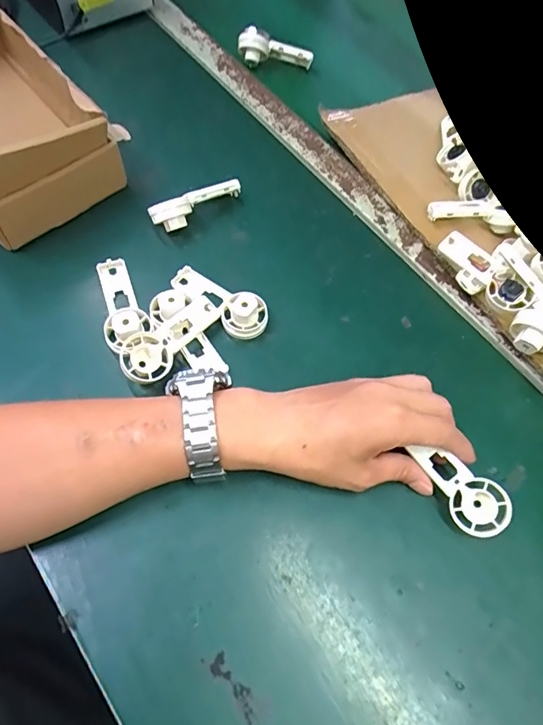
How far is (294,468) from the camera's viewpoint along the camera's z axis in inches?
12.61

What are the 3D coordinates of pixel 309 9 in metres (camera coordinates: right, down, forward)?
(0.051, -0.474, 0.633)

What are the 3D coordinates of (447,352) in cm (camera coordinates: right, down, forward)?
(15.7, -0.9, 42.0)

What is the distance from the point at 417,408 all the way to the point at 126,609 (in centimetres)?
23.8

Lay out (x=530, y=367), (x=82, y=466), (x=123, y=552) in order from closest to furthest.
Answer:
(x=82, y=466) < (x=123, y=552) < (x=530, y=367)

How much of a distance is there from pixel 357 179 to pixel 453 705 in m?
0.47

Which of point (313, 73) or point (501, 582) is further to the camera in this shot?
point (313, 73)

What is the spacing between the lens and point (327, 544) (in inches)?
13.34

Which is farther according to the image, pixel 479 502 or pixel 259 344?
pixel 259 344

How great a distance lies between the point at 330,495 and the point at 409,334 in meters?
0.17

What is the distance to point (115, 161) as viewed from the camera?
44.5 centimetres

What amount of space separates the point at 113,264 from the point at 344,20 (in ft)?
1.70

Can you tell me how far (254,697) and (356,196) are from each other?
1.469ft

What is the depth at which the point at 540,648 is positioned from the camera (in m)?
0.32

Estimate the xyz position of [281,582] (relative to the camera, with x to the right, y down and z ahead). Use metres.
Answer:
(0.007, 0.152, 0.326)

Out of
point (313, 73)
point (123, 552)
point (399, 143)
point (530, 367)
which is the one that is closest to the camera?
point (123, 552)

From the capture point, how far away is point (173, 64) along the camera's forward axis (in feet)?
1.90

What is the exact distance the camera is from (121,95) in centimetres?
54.3

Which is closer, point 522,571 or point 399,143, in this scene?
point 522,571

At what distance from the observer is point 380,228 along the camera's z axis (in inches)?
18.91

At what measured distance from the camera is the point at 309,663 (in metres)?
0.31

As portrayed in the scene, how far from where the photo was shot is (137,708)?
0.964ft

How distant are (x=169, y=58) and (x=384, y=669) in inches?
26.40
